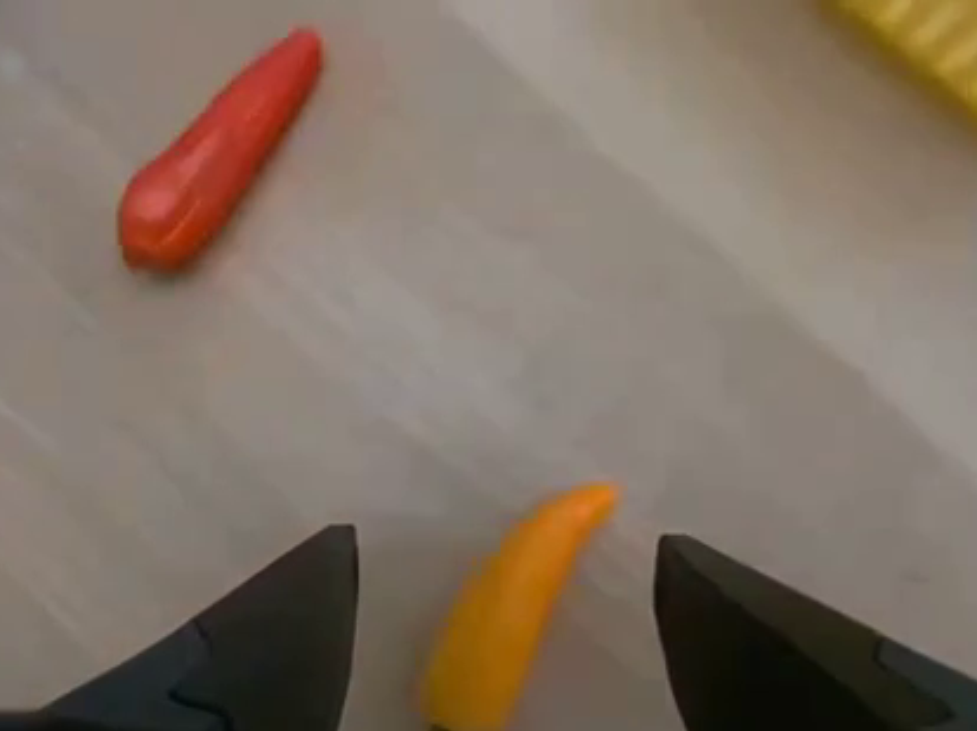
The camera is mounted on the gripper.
Suppose a fan blew on the red pepper near 215,149 from the side that faces the centre of the picture. Which way would it get pushed, right or left? Answer: Left
A tight bounding box around the red pepper near 215,149 must grow to also include the small orange pepper near 508,618. Which side edge has to be pushed outward, the left or right one? Answer: Right
If the photo is trimmed a little at a time from the top, which of the red pepper near 215,149 or the small orange pepper near 508,618 gets cut off first? Answer: The red pepper
